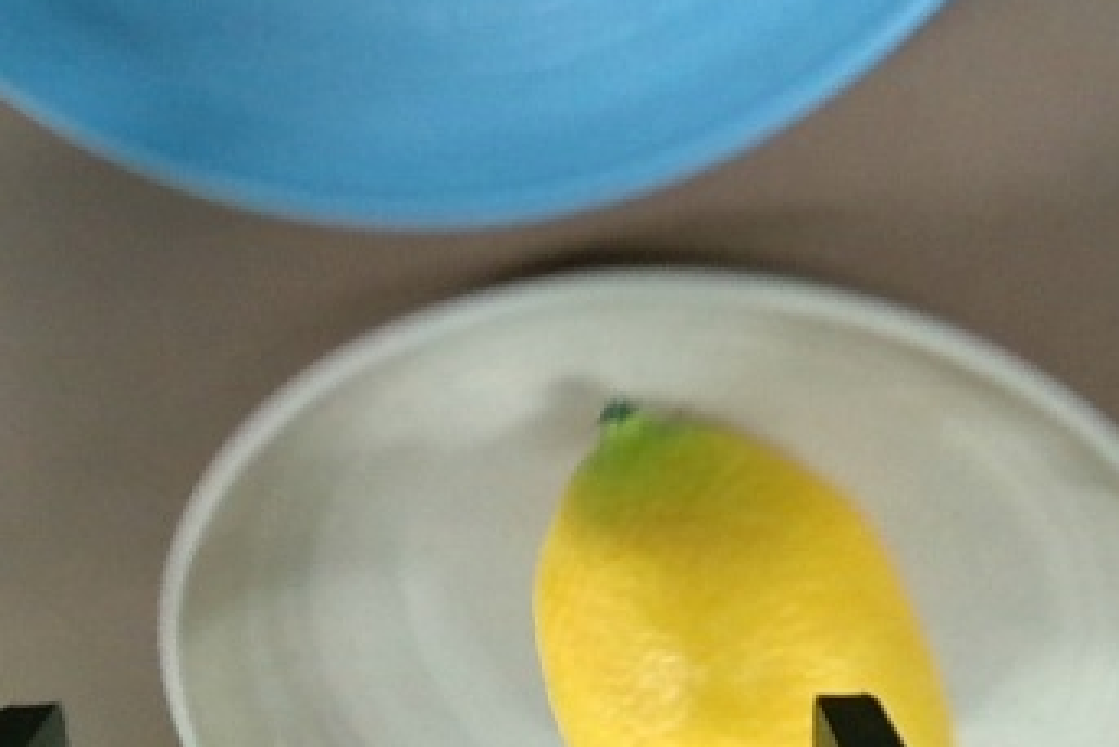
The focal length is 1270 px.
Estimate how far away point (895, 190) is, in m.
0.21
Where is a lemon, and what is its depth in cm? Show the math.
Pixel: (712, 585)
Endpoints: (564, 738), (897, 572)
Apparent size = √((897 − 564)² + (738 − 572)²) = 372 px
True size ≈ 6.5 cm
Distance = focal length × true size ÷ apparent size = 1270 × 6.5 ÷ 372 = 22.2 cm
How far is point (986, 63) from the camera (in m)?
0.20
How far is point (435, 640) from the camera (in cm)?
26.2
